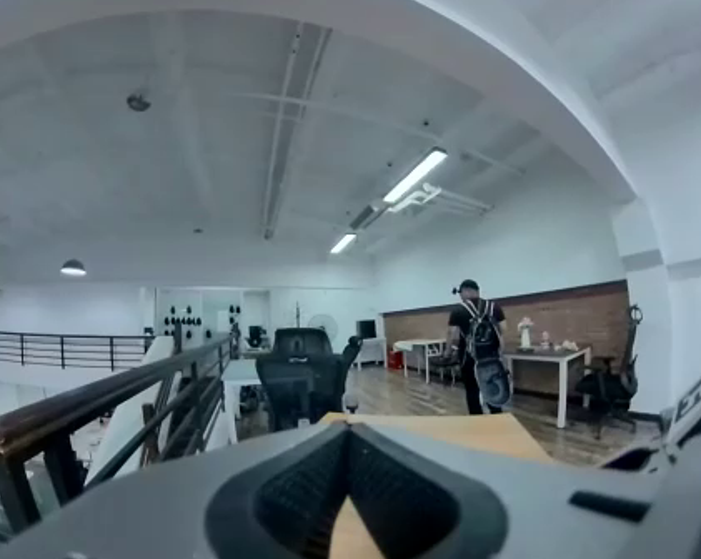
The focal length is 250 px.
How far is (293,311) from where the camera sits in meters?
5.146

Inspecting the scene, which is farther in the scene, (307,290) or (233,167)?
(307,290)

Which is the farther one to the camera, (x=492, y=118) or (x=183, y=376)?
(x=183, y=376)

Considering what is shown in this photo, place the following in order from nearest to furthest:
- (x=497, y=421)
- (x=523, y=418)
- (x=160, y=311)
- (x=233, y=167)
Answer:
(x=497, y=421), (x=523, y=418), (x=233, y=167), (x=160, y=311)

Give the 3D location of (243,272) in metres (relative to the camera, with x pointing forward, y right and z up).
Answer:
(4.949, -2.186, 0.171)

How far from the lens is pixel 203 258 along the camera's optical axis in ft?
15.428

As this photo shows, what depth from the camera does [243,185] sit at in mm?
3914

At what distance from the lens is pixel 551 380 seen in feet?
8.533

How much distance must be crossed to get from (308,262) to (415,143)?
10.704 ft

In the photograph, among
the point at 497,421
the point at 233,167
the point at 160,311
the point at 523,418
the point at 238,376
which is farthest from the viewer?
the point at 160,311

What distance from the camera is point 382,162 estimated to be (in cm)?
347.2

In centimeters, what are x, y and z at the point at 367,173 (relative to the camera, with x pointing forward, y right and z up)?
(376.4, 25.5, 164.2)

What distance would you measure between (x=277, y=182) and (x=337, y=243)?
6.065 feet

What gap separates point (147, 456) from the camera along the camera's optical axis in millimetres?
2635

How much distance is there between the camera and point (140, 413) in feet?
9.400

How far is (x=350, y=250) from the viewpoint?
5761 millimetres

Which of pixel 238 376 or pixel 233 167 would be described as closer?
pixel 238 376

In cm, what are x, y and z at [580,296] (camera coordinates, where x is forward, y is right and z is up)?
(235.2, 270.4, -16.2)

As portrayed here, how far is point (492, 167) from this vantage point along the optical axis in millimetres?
3055

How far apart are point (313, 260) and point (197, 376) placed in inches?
160.73

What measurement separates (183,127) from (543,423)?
5.224 metres

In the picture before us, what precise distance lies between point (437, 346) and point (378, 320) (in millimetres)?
1718

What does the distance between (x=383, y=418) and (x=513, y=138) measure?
330.1 cm
